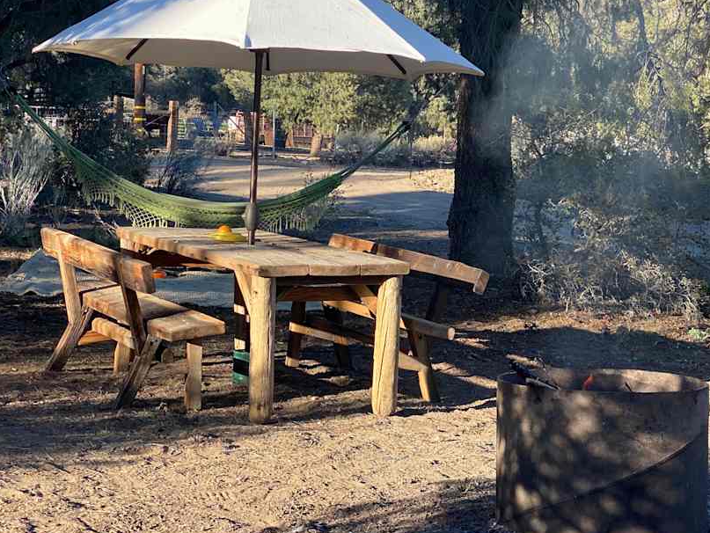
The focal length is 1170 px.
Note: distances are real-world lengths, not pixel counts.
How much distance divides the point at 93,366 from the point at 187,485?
250cm

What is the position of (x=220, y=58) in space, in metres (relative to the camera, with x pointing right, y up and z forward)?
(-0.91, 1.41, 7.91)

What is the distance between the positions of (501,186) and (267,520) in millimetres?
6099

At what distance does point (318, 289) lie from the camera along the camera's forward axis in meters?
6.36

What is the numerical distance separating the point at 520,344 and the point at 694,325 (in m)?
1.53

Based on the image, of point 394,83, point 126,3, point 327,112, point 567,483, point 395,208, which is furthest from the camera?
point 327,112

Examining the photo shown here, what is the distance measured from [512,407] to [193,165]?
15487 mm

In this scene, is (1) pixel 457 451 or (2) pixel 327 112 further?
(2) pixel 327 112

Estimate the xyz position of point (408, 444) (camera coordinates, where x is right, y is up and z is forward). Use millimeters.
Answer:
(250, -828, 5460)

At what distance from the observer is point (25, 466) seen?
15.7 ft

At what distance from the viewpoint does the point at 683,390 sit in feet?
14.0

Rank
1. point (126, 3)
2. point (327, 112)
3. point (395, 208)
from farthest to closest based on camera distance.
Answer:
point (327, 112)
point (395, 208)
point (126, 3)

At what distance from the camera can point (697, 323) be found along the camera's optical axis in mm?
8756

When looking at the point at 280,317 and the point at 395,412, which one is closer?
the point at 395,412

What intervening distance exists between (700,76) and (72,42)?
4.66 m

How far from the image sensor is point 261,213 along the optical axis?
7.90m

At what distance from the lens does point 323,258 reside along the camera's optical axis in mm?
5997

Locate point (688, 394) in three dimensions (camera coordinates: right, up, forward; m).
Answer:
(1.10, -0.42, 3.88)

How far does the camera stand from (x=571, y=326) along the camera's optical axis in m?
8.61

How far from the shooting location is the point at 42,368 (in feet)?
22.2

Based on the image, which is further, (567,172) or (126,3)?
(567,172)

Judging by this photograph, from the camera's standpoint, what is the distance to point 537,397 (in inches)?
156

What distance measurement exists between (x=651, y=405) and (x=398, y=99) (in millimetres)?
9111
